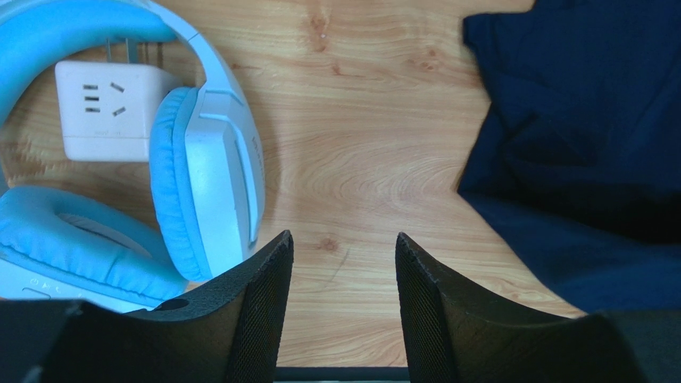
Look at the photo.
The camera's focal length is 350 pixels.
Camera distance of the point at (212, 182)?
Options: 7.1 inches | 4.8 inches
7.1 inches
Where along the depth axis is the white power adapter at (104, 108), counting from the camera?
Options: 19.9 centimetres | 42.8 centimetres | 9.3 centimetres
19.9 centimetres
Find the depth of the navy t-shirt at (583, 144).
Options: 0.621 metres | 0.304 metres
0.304 metres
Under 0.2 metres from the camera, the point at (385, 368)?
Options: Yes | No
No
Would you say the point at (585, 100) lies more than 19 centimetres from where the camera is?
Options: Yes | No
Yes
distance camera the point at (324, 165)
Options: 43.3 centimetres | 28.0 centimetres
28.0 centimetres
